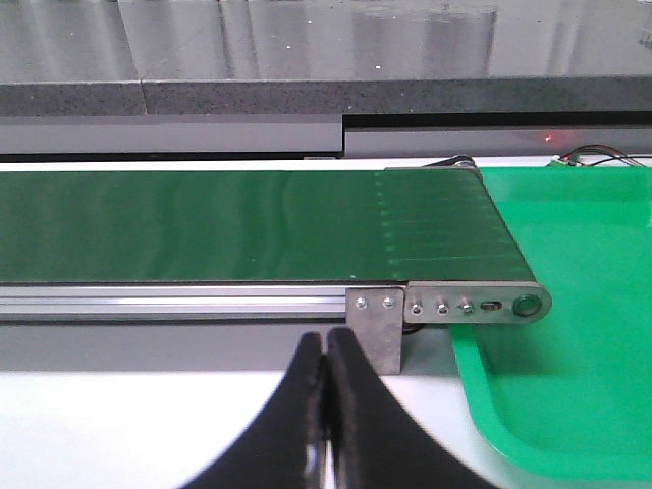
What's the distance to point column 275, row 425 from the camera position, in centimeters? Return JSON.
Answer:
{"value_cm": 7.6}
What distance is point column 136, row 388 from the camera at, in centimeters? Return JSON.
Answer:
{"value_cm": 31.0}
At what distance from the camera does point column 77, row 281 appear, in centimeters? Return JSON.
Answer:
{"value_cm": 29.0}
